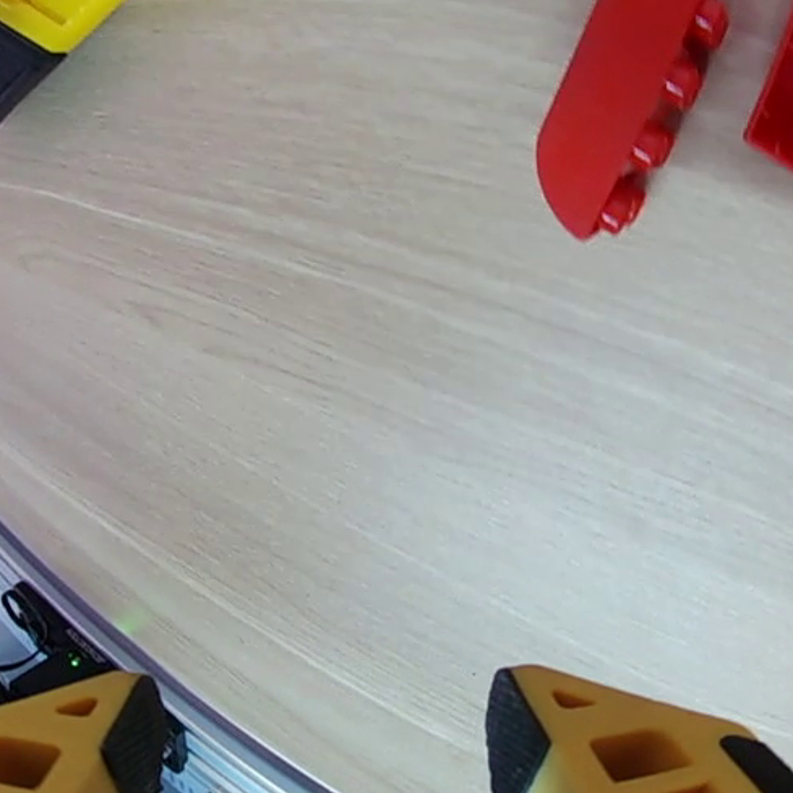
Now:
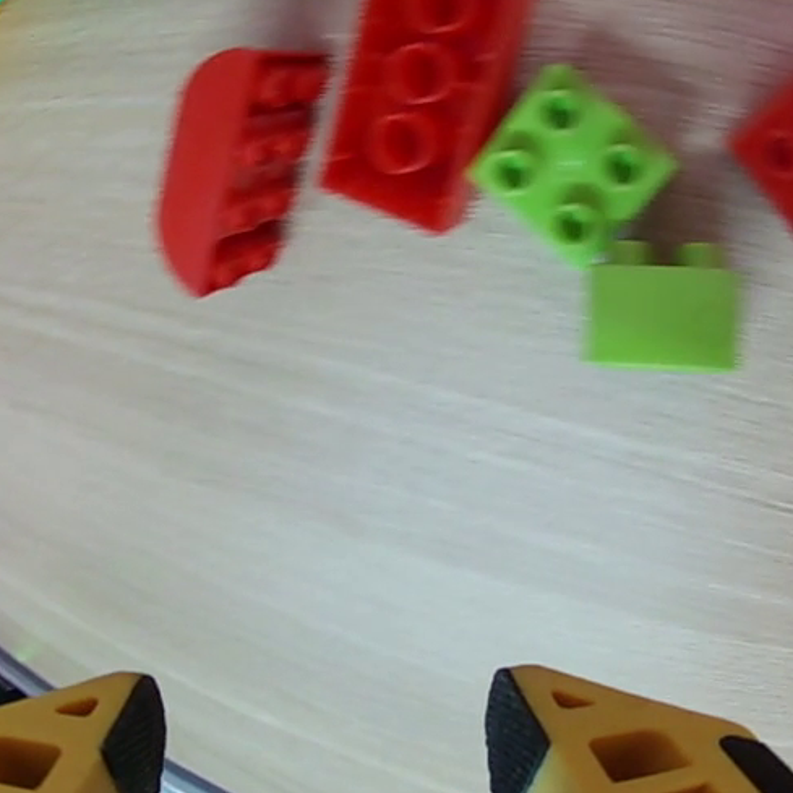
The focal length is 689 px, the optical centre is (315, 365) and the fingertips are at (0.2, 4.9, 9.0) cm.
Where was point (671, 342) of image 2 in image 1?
out of view
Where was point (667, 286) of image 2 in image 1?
out of view
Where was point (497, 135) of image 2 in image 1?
out of view
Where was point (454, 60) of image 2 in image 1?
out of view
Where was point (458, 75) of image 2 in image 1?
out of view
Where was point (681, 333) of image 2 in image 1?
out of view
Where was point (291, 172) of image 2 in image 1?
[678, 121]
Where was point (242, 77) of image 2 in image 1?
out of view
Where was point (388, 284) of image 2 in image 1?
[757, 263]
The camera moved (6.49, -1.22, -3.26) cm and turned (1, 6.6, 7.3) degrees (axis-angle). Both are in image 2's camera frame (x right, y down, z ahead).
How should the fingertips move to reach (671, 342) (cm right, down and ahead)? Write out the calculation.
In image 1: out of view, so can't triangulate
Depth by eye ≈ 11.5 cm
Right of the camera ≈ 6.6 cm
Down from the camera ≈ -0.4 cm
From the fingertips = (right, down, depth) - fingertips = (6.6, -0.4, 11.5) - (0.2, 4.9, 9.0) = (6.4, -5.3, 2.5) cm
Would the fingertips close on that exact spot? no
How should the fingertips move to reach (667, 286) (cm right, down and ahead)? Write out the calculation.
In image 1: out of view, so can't triangulate
Depth by eye ≈ 11.5 cm
Right of the camera ≈ 6.6 cm
Down from the camera ≈ -1.5 cm
From the fingertips = (right, down, depth) - fingertips = (6.6, -1.5, 11.5) - (0.2, 4.9, 9.0) = (6.4, -6.4, 2.5) cm
Would the fingertips close on that exact spot? no
